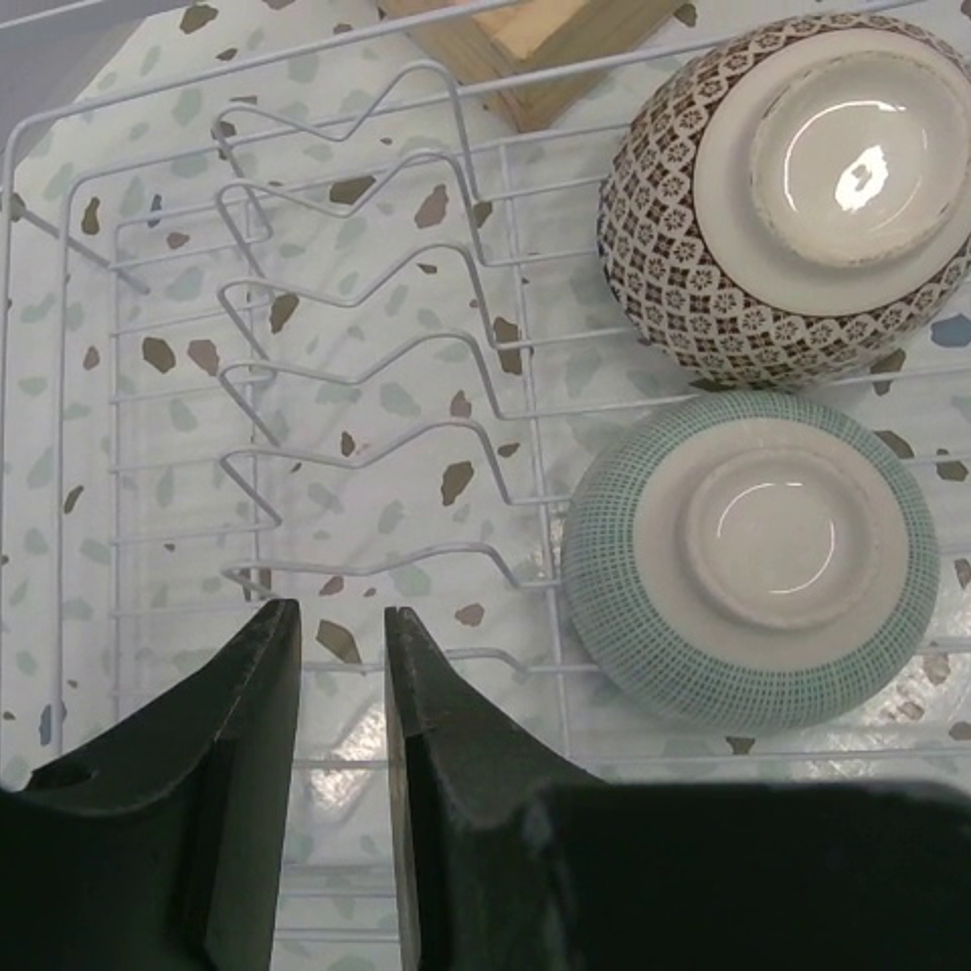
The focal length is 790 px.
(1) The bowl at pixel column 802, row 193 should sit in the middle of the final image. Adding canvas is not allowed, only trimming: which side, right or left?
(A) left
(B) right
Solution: (A)
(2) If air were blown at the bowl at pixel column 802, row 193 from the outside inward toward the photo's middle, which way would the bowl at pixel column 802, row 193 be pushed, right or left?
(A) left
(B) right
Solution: (A)
